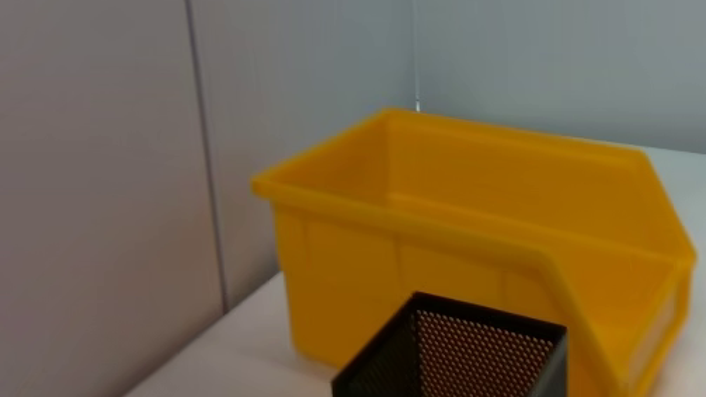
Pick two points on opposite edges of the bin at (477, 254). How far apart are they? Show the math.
Real span ~ 25.6 cm
Edges: (253, 182), (682, 324)
Span in the image = sqrt((682 - 253)**2 + (324 - 182)**2) = 452 px
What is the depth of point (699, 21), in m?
0.825
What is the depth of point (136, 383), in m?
0.504
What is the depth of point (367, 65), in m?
0.802
